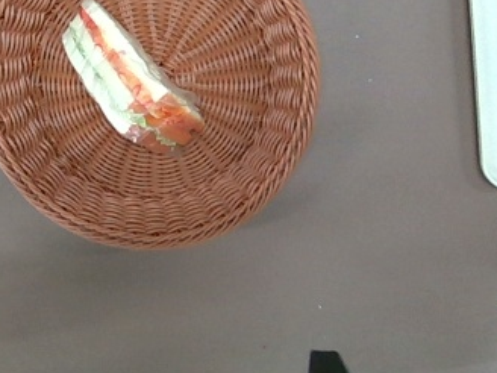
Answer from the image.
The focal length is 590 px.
To move away from the sandwich, should the gripper go up or down in the image?
[a] up
[b] down
Answer:
b
In the camera frame, which vertical direction should the end effector take to reach the basket at (21, 141): down or up?
[a] down
[b] up
Answer:
b
In the wrist camera image, does the sandwich need to be moved right or left to be at the basket at (21, 141)?
[a] left
[b] right
Answer:
a
Would the fingertips undershoot the level of the sandwich were the gripper moved 50 centimetres forward along its axis?
[a] No
[b] Yes
Answer:
a
Is 90 centimetres of forward travel too little to carry the fingertips to the point where they line up with the basket at (21, 141)?
[a] No
[b] Yes
Answer:
a
